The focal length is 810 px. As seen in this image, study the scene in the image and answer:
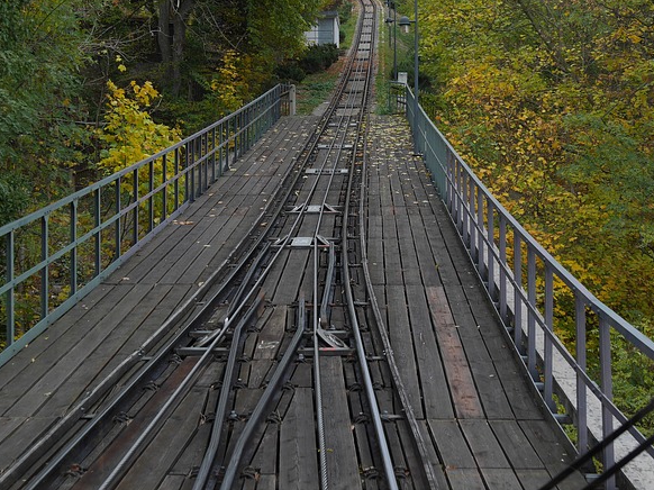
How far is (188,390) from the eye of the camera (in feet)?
22.5

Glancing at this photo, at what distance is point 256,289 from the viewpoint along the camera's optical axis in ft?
33.0

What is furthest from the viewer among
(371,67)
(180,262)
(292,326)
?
(371,67)

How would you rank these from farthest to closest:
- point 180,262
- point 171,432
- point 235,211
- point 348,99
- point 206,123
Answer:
point 348,99
point 206,123
point 235,211
point 180,262
point 171,432

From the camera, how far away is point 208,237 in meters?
12.8

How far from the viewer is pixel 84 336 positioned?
8.12m

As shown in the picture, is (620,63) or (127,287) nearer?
(127,287)

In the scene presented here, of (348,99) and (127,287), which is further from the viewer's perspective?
(348,99)

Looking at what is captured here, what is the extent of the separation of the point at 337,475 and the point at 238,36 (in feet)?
95.3

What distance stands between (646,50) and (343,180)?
799 cm

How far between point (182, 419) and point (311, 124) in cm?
2470

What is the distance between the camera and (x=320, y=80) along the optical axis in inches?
2173

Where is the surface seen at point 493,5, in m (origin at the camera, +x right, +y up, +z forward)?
(5.06, 7.28, 24.56)

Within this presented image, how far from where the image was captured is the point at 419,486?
16.8ft

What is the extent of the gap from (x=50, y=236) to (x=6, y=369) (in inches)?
379

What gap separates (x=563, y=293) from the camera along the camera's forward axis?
17155 mm

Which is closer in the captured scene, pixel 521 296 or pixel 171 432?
pixel 171 432

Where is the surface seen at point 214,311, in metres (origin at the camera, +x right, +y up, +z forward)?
(-1.28, -0.76, 9.23)

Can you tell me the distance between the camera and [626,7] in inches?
767

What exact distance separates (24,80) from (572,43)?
16.9 m

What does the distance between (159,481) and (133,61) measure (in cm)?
2591

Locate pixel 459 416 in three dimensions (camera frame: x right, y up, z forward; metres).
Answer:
(1.01, -1.31, 6.23)

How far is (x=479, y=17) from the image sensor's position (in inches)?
980
